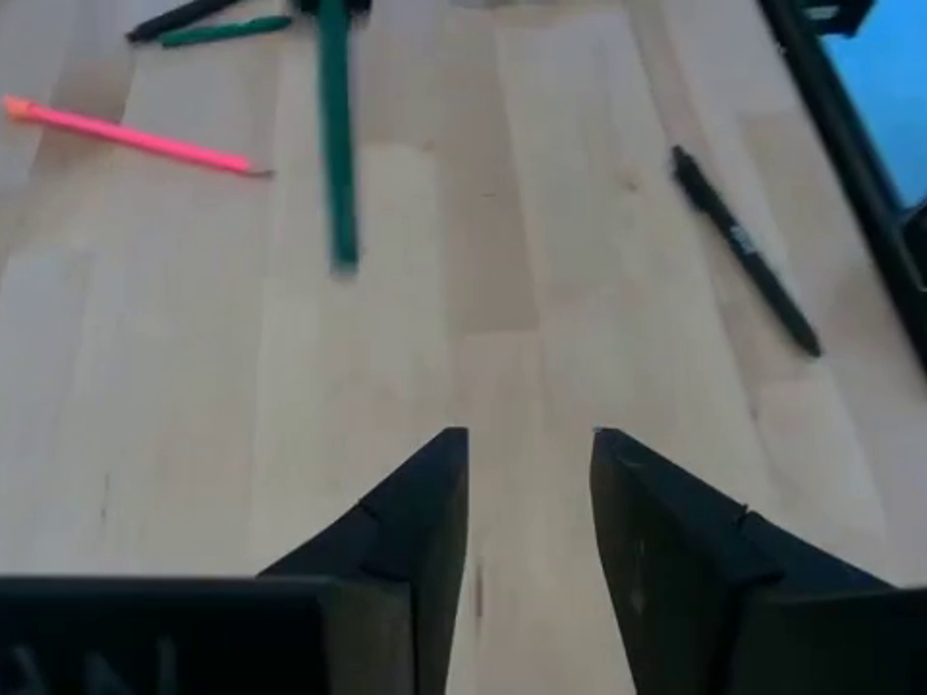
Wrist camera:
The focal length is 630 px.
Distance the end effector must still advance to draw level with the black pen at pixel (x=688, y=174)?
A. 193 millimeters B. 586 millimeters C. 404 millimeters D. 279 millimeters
D
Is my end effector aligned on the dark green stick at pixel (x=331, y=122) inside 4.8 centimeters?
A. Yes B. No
B
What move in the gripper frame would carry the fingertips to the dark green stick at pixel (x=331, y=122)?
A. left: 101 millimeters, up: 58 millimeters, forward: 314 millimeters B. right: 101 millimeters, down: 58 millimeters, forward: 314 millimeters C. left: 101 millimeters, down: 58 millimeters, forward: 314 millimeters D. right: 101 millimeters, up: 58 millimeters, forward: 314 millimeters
A
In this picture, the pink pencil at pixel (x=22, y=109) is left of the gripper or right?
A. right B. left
B
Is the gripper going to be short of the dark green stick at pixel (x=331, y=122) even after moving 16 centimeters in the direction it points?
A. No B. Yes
B
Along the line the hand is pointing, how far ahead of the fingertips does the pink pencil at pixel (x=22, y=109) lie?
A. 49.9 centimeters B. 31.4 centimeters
B
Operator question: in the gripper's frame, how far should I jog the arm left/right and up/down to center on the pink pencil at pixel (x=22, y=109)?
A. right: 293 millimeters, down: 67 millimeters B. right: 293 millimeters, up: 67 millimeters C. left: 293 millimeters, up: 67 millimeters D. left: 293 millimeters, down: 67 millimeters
C
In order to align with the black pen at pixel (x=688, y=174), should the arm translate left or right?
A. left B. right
B
